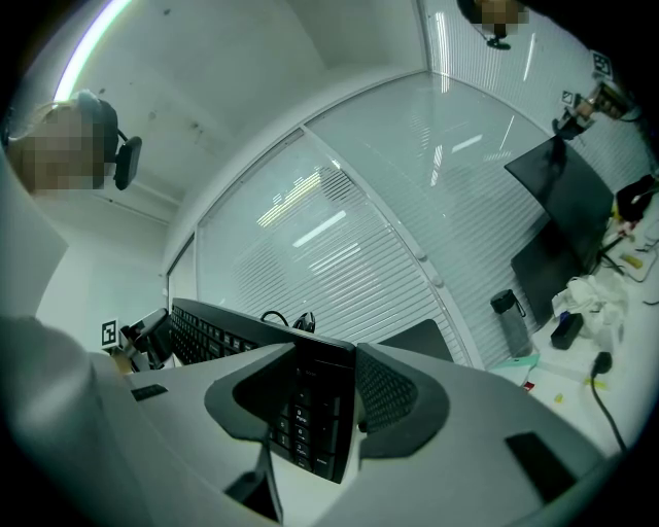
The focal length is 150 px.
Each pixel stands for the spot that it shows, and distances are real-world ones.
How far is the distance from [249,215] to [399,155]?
2.813ft

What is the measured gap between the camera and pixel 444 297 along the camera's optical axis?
382mm

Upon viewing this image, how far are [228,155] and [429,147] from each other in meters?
1.822

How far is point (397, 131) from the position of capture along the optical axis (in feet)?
1.870

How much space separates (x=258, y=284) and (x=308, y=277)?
10.81 inches

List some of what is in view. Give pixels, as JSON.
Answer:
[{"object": "dark monitor", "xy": [562, 185]}]

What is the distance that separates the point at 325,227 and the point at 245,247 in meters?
0.493

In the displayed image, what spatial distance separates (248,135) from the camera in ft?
4.022

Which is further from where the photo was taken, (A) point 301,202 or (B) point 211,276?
(B) point 211,276

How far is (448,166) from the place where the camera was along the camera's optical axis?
0.452 metres

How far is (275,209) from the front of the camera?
0.781 metres

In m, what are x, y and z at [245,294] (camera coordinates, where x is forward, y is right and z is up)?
(0.727, -0.416, -0.135)

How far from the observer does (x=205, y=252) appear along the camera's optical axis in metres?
1.020

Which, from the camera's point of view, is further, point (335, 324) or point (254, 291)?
point (254, 291)

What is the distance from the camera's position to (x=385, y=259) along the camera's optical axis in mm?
494

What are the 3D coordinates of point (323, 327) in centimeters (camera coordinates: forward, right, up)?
(52.7, -1.5, -21.0)

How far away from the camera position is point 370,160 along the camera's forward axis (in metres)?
0.594
